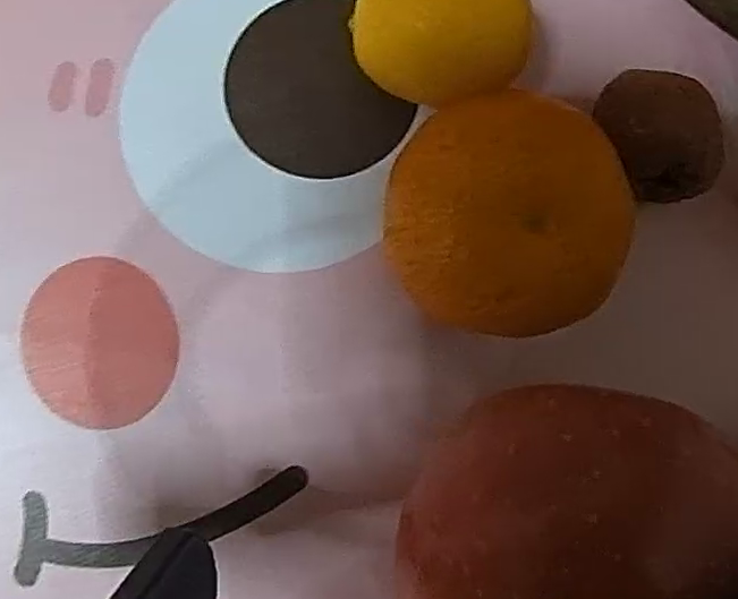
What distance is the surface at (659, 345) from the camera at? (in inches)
about 6.1 inches
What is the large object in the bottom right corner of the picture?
It looks like a red apple.
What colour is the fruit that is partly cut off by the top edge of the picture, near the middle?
The fruit at the top edge is yellow.
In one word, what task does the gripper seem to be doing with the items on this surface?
Sorting
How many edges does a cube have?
Twelve edges
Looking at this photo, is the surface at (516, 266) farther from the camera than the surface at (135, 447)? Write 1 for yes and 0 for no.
0
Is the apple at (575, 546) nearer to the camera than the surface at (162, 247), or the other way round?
the apple at (575, 546)
